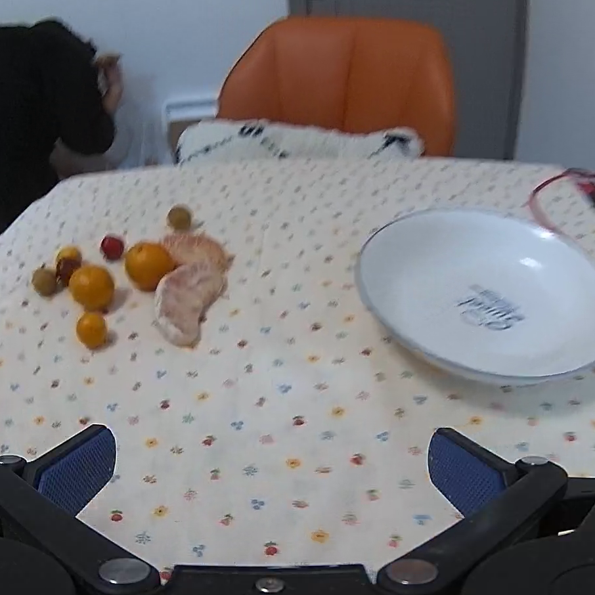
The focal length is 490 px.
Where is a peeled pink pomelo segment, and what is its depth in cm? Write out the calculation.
Position in the image: (188, 289)
Endpoints: (157, 286), (205, 310)
Size in the image = √((205 - 157)² + (310 - 286)²) = 54 px
Actual size ≈ 4.3 cm
Depth = focal length · actual size / size in the image = 490 · 4.3 / 54 = 39.0 cm
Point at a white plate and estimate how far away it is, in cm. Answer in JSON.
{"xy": [490, 295], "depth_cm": 37.3}
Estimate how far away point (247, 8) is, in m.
1.491
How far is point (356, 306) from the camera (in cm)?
38.3
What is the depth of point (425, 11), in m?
1.430
